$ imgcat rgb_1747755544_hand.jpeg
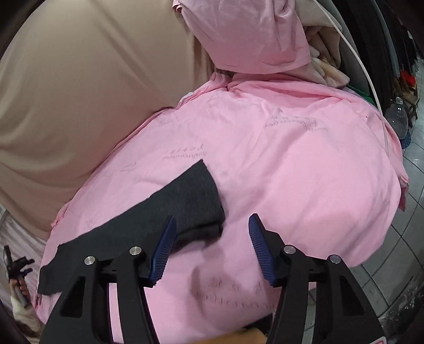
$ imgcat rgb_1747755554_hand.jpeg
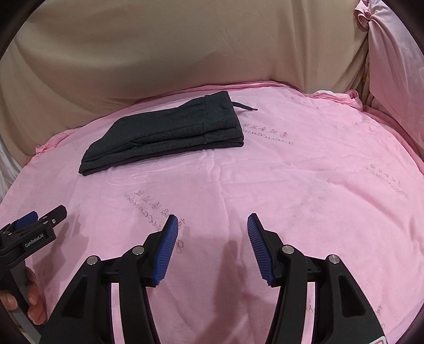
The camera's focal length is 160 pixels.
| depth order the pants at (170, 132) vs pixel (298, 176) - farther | The pants at (170, 132) |
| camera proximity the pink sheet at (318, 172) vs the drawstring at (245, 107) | The pink sheet |
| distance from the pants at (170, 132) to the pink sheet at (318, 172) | 21.9 centimetres |
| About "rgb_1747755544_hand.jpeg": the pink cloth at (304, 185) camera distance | 13.1 centimetres |
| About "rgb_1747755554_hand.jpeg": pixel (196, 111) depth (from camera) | 29.2 centimetres |
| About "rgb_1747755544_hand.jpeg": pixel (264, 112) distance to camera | 24.7 centimetres |
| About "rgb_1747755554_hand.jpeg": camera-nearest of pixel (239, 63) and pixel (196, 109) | Pixel (196, 109) |
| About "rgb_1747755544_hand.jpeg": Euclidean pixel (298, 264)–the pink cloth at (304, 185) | 8.7 centimetres |
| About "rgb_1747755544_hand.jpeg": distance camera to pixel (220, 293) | 10.7 centimetres |
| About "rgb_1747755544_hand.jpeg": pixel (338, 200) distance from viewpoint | 10.5 centimetres |
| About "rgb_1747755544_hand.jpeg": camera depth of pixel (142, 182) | 31.6 centimetres |
